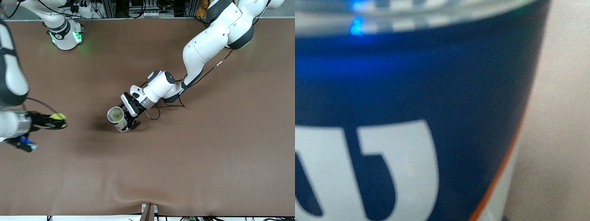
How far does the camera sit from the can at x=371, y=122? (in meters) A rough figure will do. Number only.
0.08
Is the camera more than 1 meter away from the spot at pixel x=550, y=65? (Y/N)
N
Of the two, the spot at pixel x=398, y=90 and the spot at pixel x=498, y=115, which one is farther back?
spot at pixel x=498, y=115
